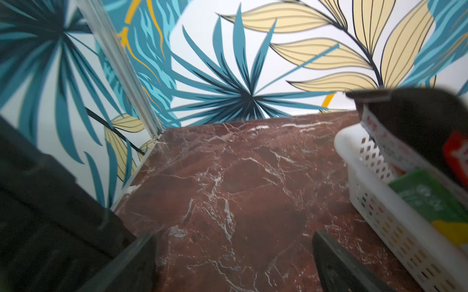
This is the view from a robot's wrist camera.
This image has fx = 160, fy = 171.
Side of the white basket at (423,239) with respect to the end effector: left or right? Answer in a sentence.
From the hand's current position, the white basket at (423,239) is to the right.

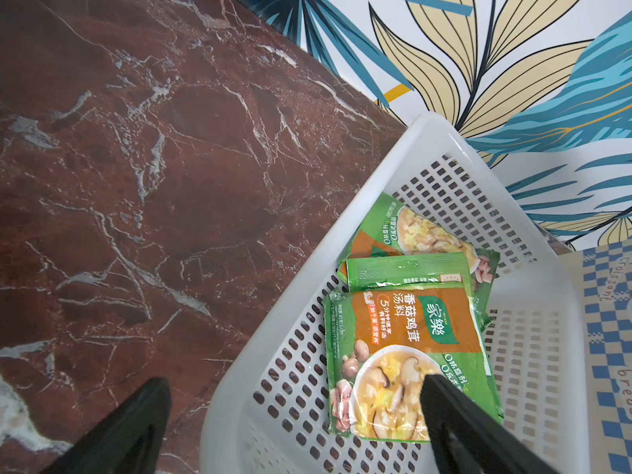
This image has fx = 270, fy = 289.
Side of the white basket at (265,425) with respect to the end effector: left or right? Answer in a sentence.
From the hand's current position, the white basket at (265,425) is to the left.

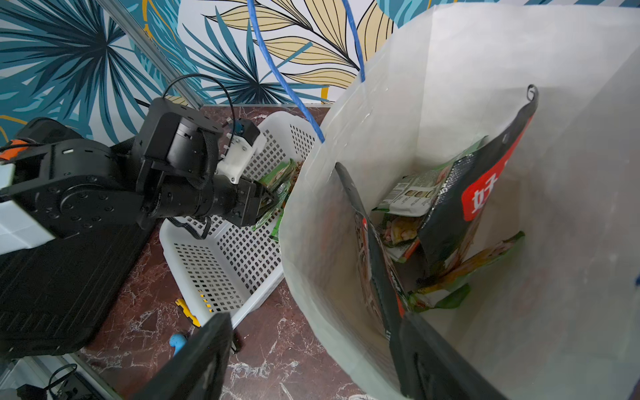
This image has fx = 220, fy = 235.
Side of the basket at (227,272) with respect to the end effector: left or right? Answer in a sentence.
From the hand's current position, the basket at (227,272) is to the left.

